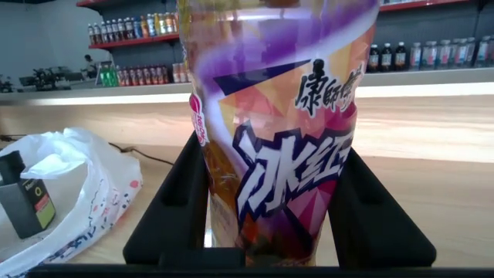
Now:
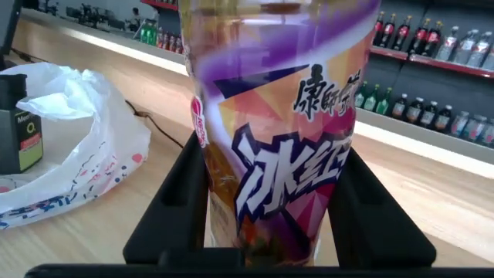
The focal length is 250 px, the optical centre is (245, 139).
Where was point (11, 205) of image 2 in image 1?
[47, 252]
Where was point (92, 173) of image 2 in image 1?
[101, 207]
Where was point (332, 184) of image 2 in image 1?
on the gripper
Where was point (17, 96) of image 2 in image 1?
[18, 170]
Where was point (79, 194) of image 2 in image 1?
[97, 226]
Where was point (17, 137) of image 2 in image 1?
[30, 203]
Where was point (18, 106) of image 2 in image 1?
[22, 177]
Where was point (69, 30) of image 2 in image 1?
[36, 100]
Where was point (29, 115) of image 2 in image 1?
[33, 181]
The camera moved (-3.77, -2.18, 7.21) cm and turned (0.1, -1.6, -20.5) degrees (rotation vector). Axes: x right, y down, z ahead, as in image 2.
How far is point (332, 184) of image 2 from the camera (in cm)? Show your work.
Match in image 1: it moves with the camera, so can't triangulate
Depth ~ 9.0 cm
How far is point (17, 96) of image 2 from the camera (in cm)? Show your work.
Match in image 1: (18, 170)
Lens distortion: small
Without the rotation = (18, 170) rotated by (-0.1, 1.6, 20.5) degrees = (34, 91)
Shift in x = 34 - 17 = 17 px
Pixels from centre = 34 - 245 = -211 px
Depth = (focal length * move right - pixels from centre * move ahead) / shift = (250 * (-3.77) - (-211) * 7.21) / 17 = (-942.5 - (-1521.31)) / 17 = 578.81 / 17 = 34.0 cm
